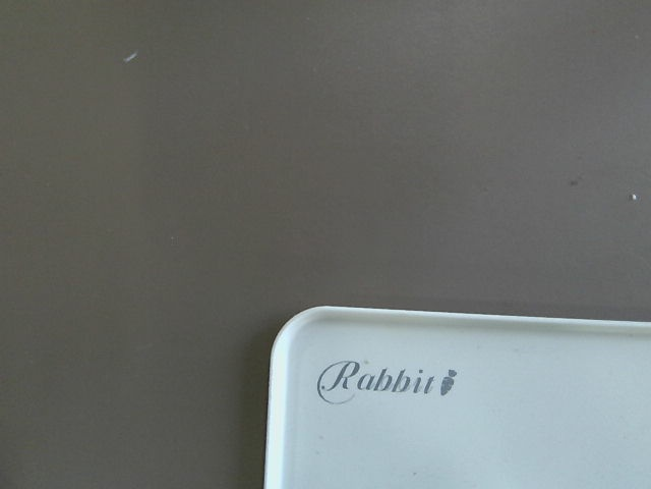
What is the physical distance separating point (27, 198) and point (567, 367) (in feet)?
1.22

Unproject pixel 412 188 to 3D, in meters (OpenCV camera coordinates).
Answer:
(0.055, -0.035, 0.305)

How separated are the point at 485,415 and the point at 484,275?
8.8 centimetres

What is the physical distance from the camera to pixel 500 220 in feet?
0.99

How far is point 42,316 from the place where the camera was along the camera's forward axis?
317mm

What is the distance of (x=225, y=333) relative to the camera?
309 millimetres

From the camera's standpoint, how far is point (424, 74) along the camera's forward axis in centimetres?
30.6

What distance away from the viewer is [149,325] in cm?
31.3

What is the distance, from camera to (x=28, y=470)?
0.31 m

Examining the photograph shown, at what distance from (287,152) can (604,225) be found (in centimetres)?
20.8

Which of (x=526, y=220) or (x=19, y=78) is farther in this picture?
(x=19, y=78)

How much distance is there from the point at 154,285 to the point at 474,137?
232mm

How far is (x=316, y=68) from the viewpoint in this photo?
31.1cm

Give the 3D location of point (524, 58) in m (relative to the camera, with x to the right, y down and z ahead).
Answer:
(0.127, -0.119, 0.303)

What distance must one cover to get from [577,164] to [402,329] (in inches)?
6.02

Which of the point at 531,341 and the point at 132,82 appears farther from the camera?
the point at 132,82

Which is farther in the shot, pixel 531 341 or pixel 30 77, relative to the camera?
pixel 30 77

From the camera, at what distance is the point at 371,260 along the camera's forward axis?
30.5cm

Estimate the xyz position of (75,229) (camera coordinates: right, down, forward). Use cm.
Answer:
(-17.0, -0.9, 31.7)

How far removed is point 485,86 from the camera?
304 mm

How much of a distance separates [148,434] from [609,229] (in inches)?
12.84
